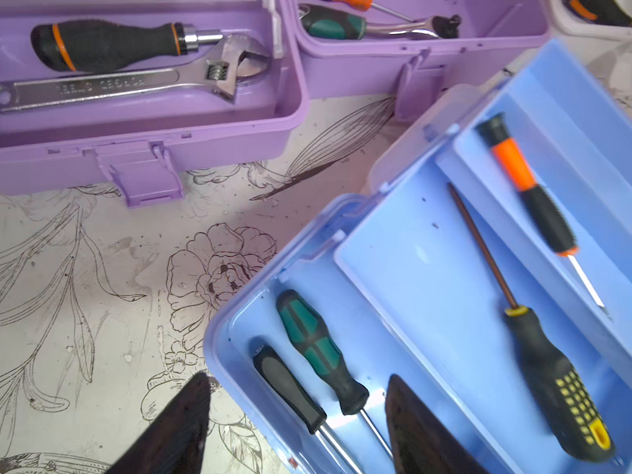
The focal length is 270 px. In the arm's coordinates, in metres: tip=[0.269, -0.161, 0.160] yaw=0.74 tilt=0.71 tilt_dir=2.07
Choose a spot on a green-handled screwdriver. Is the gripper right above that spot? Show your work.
Green-handled screwdriver: pixel (314, 346)
Going straight down, the gripper lands at: (267, 335)
Error right in the image ≈ 0.033 m
Error up in the image ≈ -0.005 m
Image right, in the arm's axes = (cos(yaw), sin(yaw)) = (cos(0.74), sin(0.74)) = (0.738, 0.674)
Image up, in the arm's axes = (-sin(yaw), cos(yaw)) = (-0.674, 0.738)
Move = error right × image right + error up × image up = 0.033 × (0.738, 0.674) + (-0.005) × (-0.674, 0.738) = (0.028, 0.019) m
New position = tip + move = (0.269, -0.161) + (0.028, 0.019) = (0.297, -0.142) m
Length of the move = √(0.028² + 0.019²) = 0.034 m
Lined up (within 0.02 m)? 0.034 ≥ 0.02, so no
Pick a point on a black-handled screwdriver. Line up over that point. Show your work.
Black-handled screwdriver: pixel (289, 384)
Going straight down, the gripper lands at: (267, 335)
Error right in the image ≈ 0.017 m
Error up in the image ≈ -0.033 m
Image right, in the arm's axes = (cos(yaw), sin(yaw)) = (cos(0.74), sin(0.74)) = (0.738, 0.674)
Image up, in the arm's axes = (-sin(yaw), cos(yaw)) = (-0.674, 0.738)
Move = error right × image right + error up × image up = 0.017 × (0.738, 0.674) + (-0.033) × (-0.674, 0.738) = (0.035, -0.013) m
New position = tip + move = (0.269, -0.161) + (0.035, -0.013) = (0.304, -0.174) m
Length of the move = √(0.035² + (-0.013)²) = 0.037 m
Lined up before the move (within 0.02 m)? 0.037 ≥ 0.02, so no
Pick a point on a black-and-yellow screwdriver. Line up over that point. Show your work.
Black-and-yellow screwdriver: pixel (551, 375)
Going straight down, the gripper lands at: (267, 335)
Error right in the image ≈ 0.174 m
Error up in the image ≈ -0.017 m
Image right, in the arm's axes = (cos(yaw), sin(yaw)) = (cos(0.74), sin(0.74)) = (0.738, 0.674)
Image up, in the arm's axes = (-sin(yaw), cos(yaw)) = (-0.674, 0.738)
Move = error right × image right + error up × image up = 0.174 × (0.738, 0.674) + (-0.017) × (-0.674, 0.738) = (0.140, 0.105) m
New position = tip + move = (0.269, -0.161) + (0.140, 0.105) = (0.409, -0.056) m
Length of the move = √(0.140² + 0.105²) = 0.175 m
Lined up before the move (within 0.02 m)? 0.175 ≥ 0.02, so no
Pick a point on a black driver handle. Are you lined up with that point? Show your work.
Black driver handle: pixel (109, 44)
Going straight down, the gripper lands at: (267, 335)
Error right in the image ≈ -0.141 m
Error up in the image ≈ 0.231 m
Image right, in the arm's axes = (cos(yaw), sin(yaw)) = (cos(0.74), sin(0.74)) = (0.738, 0.674)
Image up, in the arm's axes = (-sin(yaw), cos(yaw)) = (-0.674, 0.738)
Move = error right × image right + error up × image up = -0.141 × (0.738, 0.674) + 0.231 × (-0.674, 0.738) = (-0.260, 0.075) m
New position = tip + move = (0.269, -0.161) + (-0.260, 0.075) = (0.009, -0.086) m
Length of the move = √((-0.260)² + 0.075²) = 0.271 m
Lined up (within 0.02 m)? 0.271 ≥ 0.02, so no
